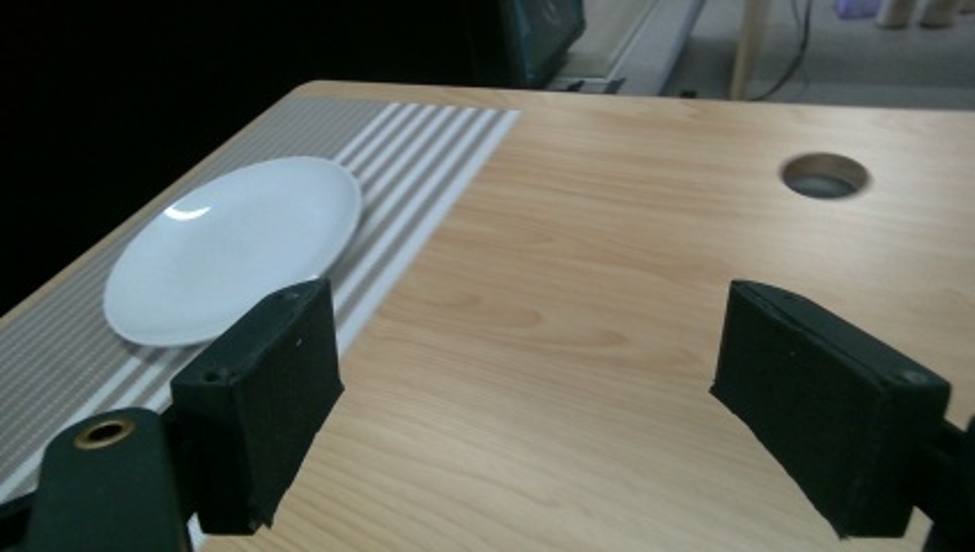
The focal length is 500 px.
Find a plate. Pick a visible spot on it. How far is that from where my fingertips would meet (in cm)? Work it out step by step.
Where the fingertips would meet: at (526, 304), depth ≈ 11.2 cm
Plate: at (231, 247), depth ≈ 40.0 cm
Forward = object depth - fingertip depth = 40.0 - 11.2 = 28.8 cm
Right of the fingertips ≈ -21.4 cm
Down from the fingertips ≈ -2.9 cm
Total distance = √(forward² + right² + down²) = √(28.8² + (-21.4)² + (-2.9)²) = 36.0 cm
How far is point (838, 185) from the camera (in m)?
0.32
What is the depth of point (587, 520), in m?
0.21
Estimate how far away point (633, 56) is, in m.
1.85
